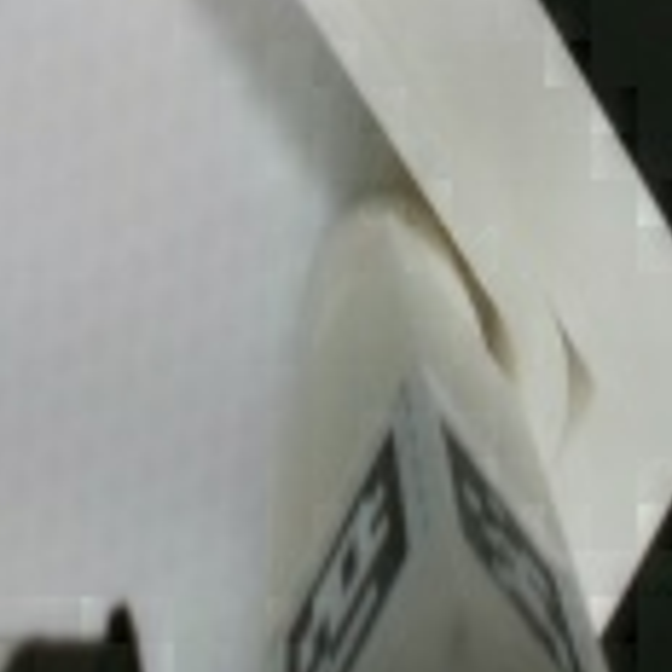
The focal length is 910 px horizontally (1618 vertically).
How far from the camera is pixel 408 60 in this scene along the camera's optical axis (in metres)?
0.15

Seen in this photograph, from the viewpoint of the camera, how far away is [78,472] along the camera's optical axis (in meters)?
0.19

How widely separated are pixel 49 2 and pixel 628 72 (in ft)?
0.37

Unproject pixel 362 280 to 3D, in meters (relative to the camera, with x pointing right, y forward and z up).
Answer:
(0.004, 0.153, 0.005)

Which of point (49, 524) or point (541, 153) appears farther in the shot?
point (49, 524)

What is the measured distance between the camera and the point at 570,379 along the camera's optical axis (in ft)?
0.55

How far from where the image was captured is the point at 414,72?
0.15 metres

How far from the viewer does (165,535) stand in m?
0.19

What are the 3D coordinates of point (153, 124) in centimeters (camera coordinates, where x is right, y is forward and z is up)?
(-3.4, 17.8, 2.3)

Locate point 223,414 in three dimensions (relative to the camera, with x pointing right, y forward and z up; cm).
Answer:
(-2.2, 18.8, -0.9)

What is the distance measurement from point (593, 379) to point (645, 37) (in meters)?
0.04

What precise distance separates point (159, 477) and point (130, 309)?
20 millimetres

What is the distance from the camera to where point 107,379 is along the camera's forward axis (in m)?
0.19

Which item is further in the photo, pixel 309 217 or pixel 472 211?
pixel 309 217

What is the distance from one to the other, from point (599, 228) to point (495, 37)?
0.03 metres

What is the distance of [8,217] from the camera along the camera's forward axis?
18.0cm

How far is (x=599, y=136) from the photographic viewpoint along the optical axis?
15.6cm

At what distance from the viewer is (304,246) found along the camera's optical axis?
0.600ft

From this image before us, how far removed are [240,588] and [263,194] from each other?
4.6 centimetres

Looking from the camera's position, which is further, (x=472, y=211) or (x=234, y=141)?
(x=234, y=141)
